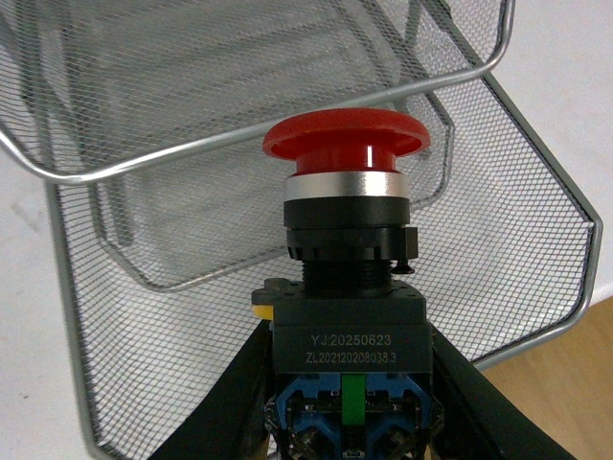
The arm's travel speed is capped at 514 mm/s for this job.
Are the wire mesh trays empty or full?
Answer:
Empty
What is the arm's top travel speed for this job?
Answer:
514 mm/s
distance from camera to the surface at (294, 412) (millimetres)? Number only.
Answer:
78
What's the camera depth reading for the button seen at (345, 147) (millimetres)? Number only.
Answer:
79
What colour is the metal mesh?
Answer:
The metal mesh is silvery grey.
What's the camera depth reading for the surface at (533, 159) (millimetres)? Number only.
Answer:
179
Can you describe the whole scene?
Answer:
A mushroom-shaped red push button on a black body is in front of the camera, at the end of a dark gripper. Behind it are silver wire mesh trays on a pale surface, with a brownish area at the lower right.
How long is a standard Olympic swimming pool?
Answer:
A standard Olympic swimming pool is 50 metres long.
